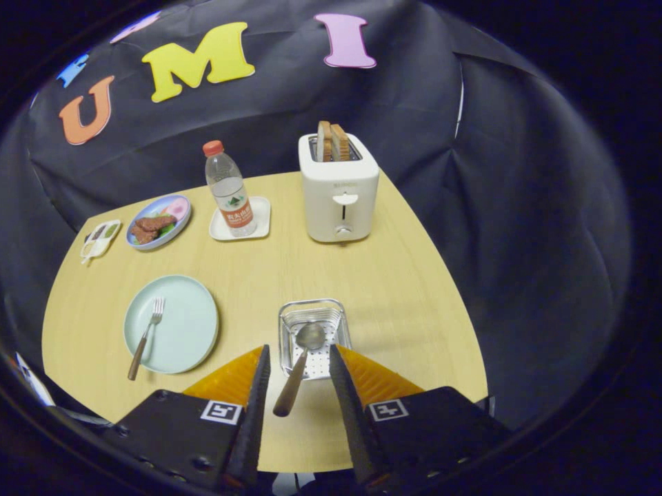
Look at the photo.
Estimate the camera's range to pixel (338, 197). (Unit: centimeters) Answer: 32.3cm
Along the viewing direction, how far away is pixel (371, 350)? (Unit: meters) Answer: 0.284m
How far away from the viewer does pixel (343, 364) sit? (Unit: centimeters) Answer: 11.3cm
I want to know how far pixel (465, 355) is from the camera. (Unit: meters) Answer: 0.265m
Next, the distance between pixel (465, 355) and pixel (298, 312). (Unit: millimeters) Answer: 280mm
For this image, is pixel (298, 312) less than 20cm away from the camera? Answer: No
